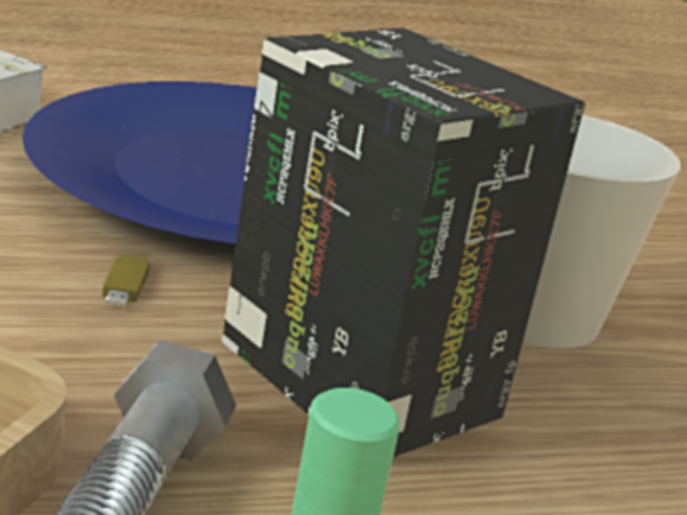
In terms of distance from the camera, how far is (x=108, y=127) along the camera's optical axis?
1.860 feet

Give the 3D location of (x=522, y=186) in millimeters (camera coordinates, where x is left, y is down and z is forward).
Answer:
(-53, -21, 351)

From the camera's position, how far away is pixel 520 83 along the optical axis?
36.0cm

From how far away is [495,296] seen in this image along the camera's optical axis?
367 millimetres

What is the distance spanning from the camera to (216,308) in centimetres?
43.7

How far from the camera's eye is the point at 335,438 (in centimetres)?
29.3

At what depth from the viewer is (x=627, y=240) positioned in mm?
434

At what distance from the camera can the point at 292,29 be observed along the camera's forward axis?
2.725 ft

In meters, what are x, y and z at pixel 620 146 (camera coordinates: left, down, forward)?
(-0.110, -0.045, 0.473)

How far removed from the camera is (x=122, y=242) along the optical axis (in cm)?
47.4

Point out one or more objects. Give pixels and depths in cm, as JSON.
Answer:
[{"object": "bolt", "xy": [135, 463], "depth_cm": 30.3}, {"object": "box", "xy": [395, 223], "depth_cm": 33.4}]
